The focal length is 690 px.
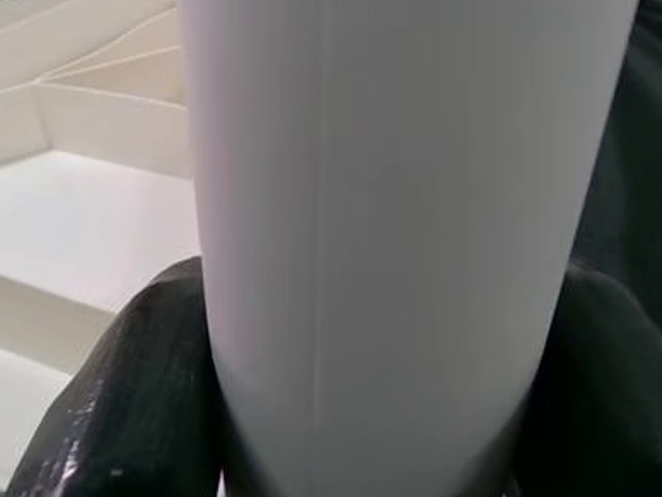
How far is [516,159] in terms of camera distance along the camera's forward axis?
5.3 cm

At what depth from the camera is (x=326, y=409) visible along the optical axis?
6.1cm

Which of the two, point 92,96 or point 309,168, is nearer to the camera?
point 309,168

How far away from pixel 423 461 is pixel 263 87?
0.037 metres

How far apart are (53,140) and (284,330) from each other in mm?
292

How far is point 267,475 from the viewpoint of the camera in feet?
0.223

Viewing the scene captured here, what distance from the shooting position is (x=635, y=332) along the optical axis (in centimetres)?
6.6

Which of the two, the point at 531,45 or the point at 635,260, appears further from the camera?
the point at 635,260

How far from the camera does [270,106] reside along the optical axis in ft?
0.173

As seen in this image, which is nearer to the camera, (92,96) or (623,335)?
(623,335)

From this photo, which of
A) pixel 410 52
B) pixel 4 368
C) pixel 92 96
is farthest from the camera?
pixel 92 96

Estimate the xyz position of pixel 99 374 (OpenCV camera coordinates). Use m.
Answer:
(-0.021, 0.011, 0.062)

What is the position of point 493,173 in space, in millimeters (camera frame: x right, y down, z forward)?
(12, -6, 53)

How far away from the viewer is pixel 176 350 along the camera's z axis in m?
0.064

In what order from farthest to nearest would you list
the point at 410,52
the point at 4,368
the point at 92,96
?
the point at 92,96 > the point at 4,368 > the point at 410,52

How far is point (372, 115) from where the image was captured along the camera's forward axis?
0.051 m

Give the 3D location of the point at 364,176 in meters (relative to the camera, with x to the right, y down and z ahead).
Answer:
(0.002, -0.006, 0.053)

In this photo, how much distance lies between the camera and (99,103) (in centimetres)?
29.8

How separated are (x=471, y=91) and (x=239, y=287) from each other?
2.5 cm

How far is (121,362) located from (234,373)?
10 millimetres

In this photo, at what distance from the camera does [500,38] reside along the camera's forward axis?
0.165 feet
